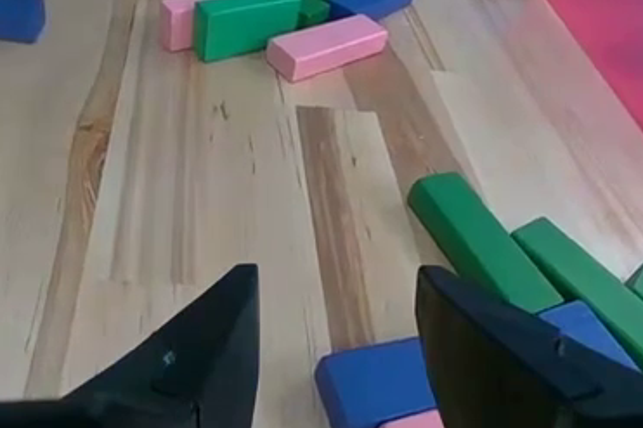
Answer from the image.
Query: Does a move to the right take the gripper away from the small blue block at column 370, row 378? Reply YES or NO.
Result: NO
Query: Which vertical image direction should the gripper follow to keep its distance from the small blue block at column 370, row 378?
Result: up
